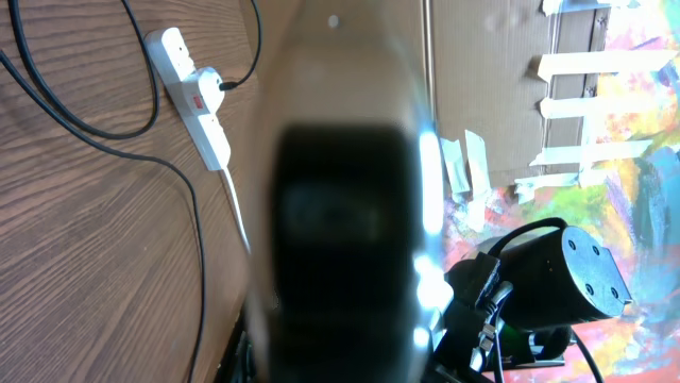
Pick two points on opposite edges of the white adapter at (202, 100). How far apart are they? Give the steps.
Real span ~ 19.8 cm
Edges: (166, 30), (230, 154)
Span in the image = sqrt((230 - 166)**2 + (154 - 30)**2) = 140 px
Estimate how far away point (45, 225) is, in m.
0.257
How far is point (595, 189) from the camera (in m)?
1.046
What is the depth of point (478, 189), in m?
1.041
